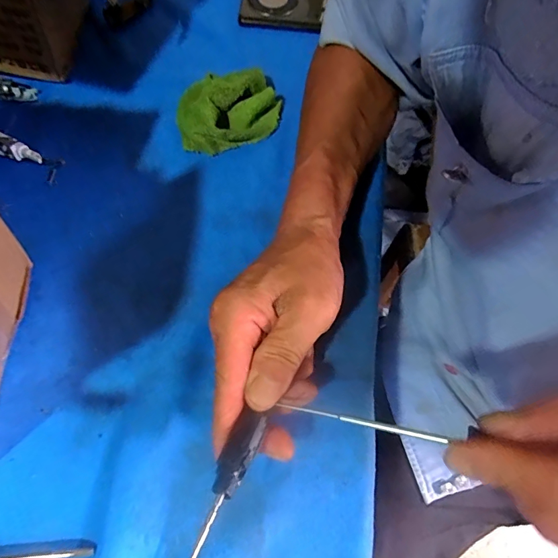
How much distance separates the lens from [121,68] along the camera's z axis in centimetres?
40.8

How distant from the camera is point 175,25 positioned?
442mm

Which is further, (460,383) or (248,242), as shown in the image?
(460,383)

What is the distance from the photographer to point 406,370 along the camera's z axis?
0.41m

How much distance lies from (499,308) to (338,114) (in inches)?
7.15

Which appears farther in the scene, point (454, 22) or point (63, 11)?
point (63, 11)

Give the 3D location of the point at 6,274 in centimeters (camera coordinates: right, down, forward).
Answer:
(-20.2, -0.3, 29.1)

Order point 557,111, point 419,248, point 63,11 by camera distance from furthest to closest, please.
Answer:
point 419,248
point 63,11
point 557,111

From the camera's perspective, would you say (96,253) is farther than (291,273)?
Yes

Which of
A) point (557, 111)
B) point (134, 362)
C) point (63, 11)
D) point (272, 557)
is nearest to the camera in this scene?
point (557, 111)

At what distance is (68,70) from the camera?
0.39 m

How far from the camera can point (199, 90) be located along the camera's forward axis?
0.38 meters

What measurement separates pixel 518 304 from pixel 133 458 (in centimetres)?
27.2

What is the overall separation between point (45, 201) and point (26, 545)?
0.836 feet

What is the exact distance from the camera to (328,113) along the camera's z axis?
312mm

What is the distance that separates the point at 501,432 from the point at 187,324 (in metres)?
0.20

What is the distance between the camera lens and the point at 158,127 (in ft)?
1.26

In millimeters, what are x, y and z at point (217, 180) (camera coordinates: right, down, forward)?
(-55, -87, 361)

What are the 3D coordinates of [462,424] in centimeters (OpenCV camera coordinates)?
(16.8, 13.5, 37.4)

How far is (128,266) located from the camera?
0.32 meters

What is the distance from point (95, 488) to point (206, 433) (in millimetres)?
75

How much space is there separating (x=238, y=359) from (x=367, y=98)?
236mm

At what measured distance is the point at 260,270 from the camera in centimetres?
24.2
